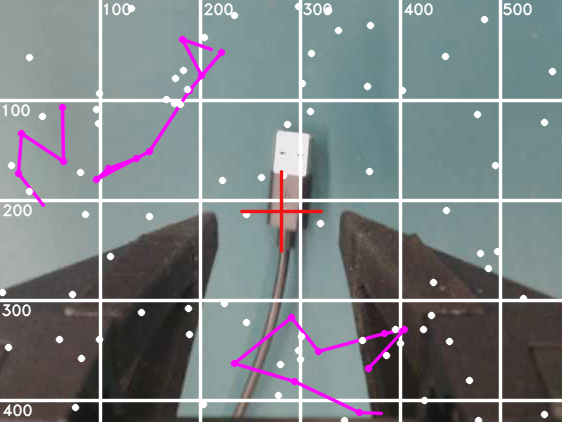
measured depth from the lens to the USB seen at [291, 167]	20.9 cm
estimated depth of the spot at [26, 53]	22.3 cm
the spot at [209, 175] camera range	21.9 cm
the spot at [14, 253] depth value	23.4 cm
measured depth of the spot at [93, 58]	22.0 cm
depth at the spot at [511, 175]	20.4 cm
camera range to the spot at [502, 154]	20.4 cm
